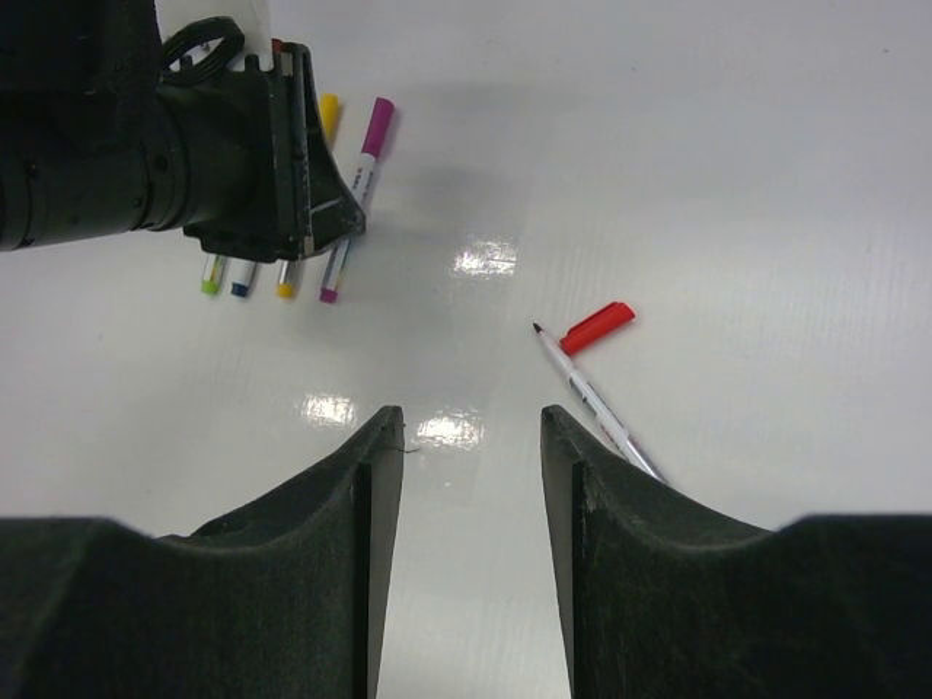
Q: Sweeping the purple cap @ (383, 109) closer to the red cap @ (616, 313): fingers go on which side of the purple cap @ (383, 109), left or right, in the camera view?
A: left
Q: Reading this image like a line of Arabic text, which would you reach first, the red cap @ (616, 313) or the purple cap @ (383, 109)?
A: the red cap
